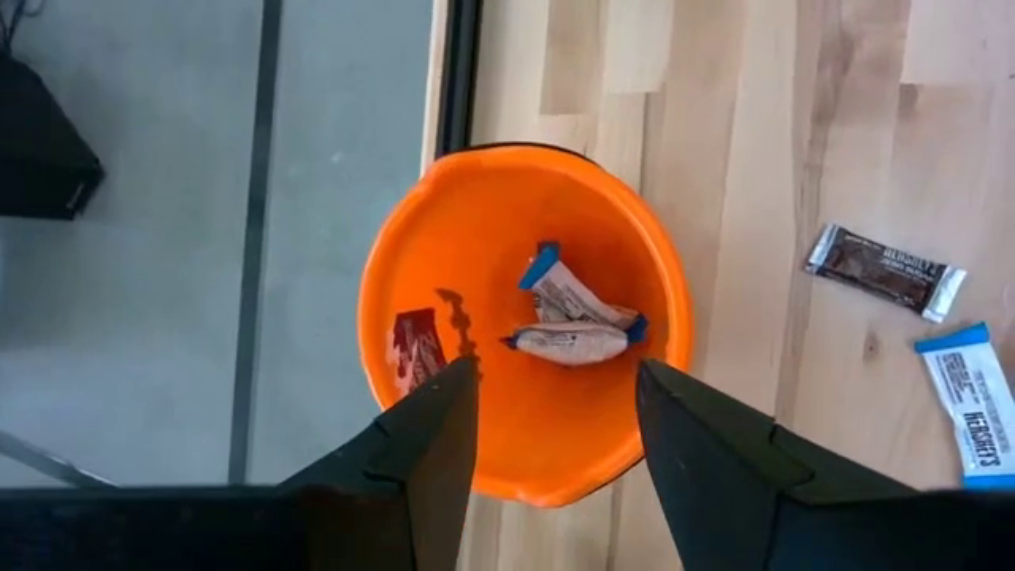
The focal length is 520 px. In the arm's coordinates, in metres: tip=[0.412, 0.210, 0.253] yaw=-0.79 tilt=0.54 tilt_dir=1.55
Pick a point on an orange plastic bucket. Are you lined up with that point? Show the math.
Orange plastic bucket: pixel (505, 197)
Going straight down, the gripper lands at: (674, 327)
Gap right in the image ≈ -0.079 m
Gap up in the image ≈ 0.074 m
Image right, in the arm's axes = (cos(yaw), sin(yaw)) = (cos(-0.79), sin(-0.79)) = (0.704, -0.710)
Image up, in the arm's axes = (-sin(yaw), cos(yaw)) = (0.710, 0.704)
Move = gap right · image right + gap up · image up = -0.079 · (0.704, -0.710) + 0.074 · (0.710, 0.704) = (-0.003, 0.108) m
Goal = tip + move = (0.412, 0.210) + (-0.003, 0.108) = (0.409, 0.318) m
Length of the move = √((-0.003)² + 0.108²) = 0.108 m
Lined up (within 0.02 m)? 0.108 ≥ 0.02, so no
